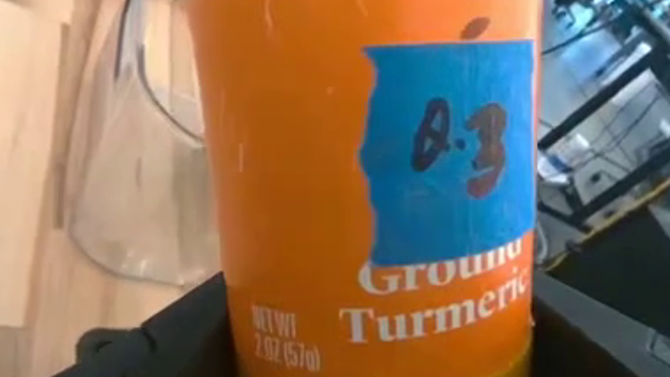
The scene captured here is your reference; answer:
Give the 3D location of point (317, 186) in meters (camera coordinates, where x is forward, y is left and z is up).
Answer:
(0.066, 0.002, 0.000)

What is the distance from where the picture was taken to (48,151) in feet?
0.959

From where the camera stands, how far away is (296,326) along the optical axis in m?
0.072

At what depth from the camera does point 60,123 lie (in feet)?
1.010

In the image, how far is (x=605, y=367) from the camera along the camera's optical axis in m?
0.069

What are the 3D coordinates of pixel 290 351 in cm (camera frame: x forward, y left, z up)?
(7.3, 0.6, -2.1)

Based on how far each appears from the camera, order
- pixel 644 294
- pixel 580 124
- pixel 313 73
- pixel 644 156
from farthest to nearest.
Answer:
pixel 580 124
pixel 644 156
pixel 644 294
pixel 313 73

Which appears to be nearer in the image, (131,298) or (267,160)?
(267,160)

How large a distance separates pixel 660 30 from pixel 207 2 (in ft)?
9.816

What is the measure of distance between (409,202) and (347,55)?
0.018 m

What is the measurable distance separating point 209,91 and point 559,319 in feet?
0.186

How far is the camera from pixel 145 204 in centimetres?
31.0

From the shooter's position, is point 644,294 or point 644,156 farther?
point 644,156

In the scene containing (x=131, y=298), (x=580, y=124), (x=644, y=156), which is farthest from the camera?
(x=580, y=124)

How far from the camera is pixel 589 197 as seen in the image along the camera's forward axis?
9.689 ft

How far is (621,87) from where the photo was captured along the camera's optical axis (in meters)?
2.885

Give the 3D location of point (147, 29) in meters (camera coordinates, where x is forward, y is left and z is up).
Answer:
(0.407, 0.134, 0.113)

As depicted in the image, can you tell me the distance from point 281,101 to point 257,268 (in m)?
0.022

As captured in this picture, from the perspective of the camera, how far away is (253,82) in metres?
0.066

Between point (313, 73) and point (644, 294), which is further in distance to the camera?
point (644, 294)

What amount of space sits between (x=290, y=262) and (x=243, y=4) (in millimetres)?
31

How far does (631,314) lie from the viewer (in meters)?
2.081

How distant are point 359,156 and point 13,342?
21.9cm
